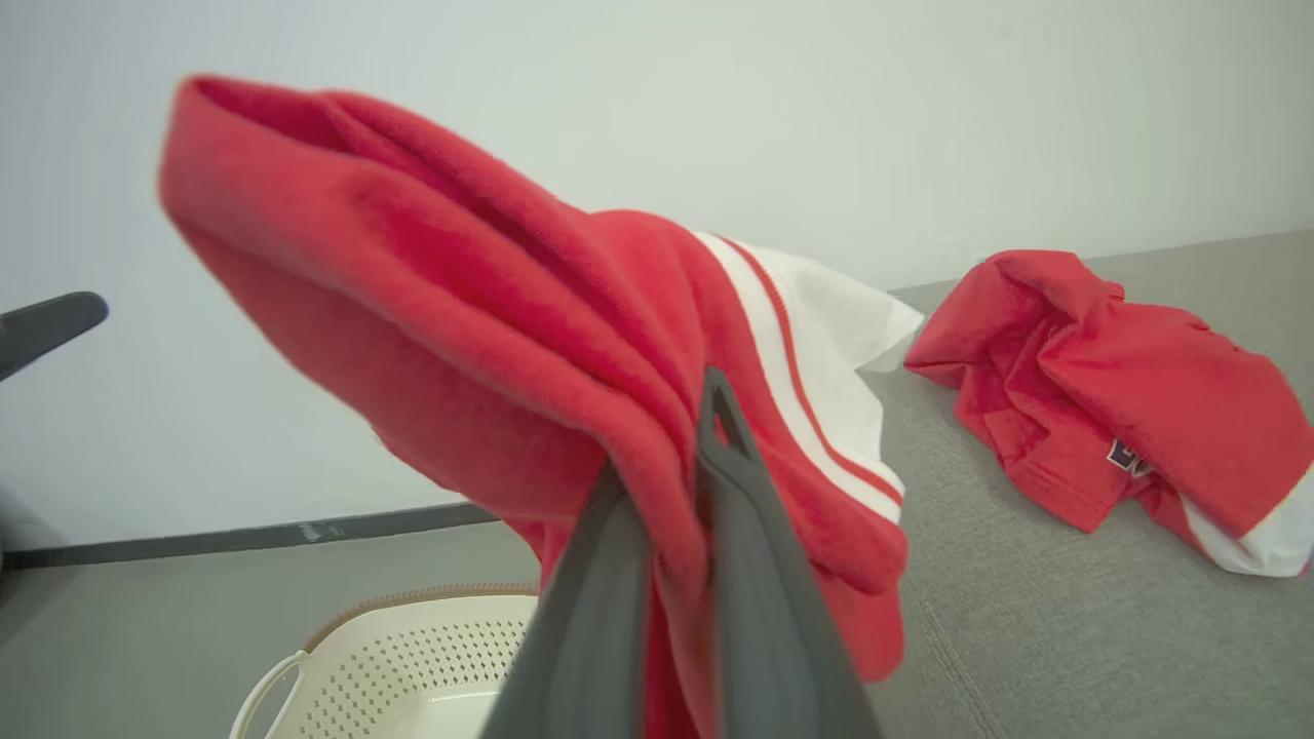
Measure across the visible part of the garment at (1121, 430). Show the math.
Actual size: about 12.0 cm
Edge pixels: (1074, 525), (1182, 310)
Size in pixels = sqrt((1182 - 1074)^2 + (525 - 310)^2) = 241 px
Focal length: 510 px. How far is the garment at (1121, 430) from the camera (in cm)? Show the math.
Distance = focal length * actual size / size in pixels = 510 * 12.0 / 241 = 25.4 cm
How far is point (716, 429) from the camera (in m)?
0.086
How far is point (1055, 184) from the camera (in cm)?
55.2
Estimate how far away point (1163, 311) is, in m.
0.251
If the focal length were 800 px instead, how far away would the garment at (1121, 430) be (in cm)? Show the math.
Distance = focal length * actual size / size in pixels = 800 * 12.0 / 241 = 39.8 cm
